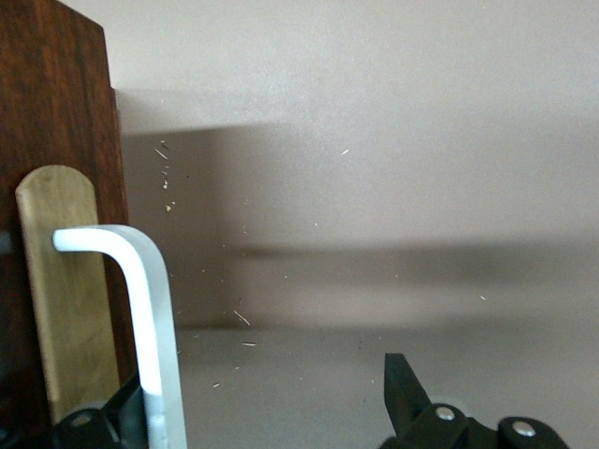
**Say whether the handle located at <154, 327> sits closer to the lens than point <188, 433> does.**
yes

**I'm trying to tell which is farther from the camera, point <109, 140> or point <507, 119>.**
point <507, 119>

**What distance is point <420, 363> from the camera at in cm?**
~27.3 cm

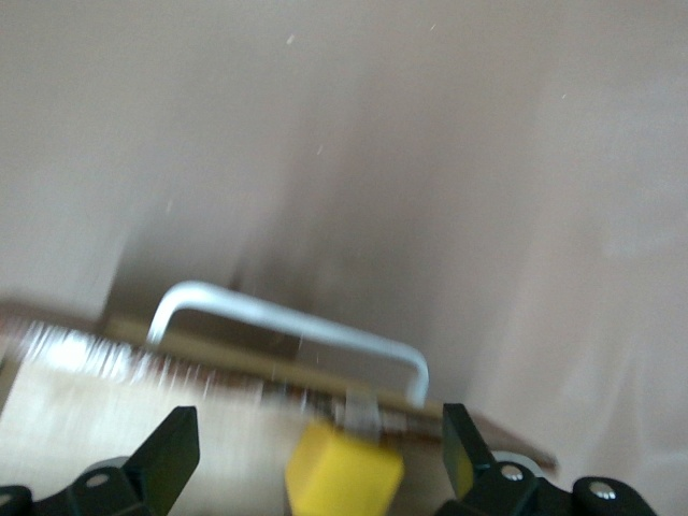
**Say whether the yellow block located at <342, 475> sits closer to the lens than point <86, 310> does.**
yes

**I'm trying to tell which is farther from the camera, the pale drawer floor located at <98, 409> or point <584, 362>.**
point <584, 362>

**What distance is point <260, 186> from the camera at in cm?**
~38.0 cm

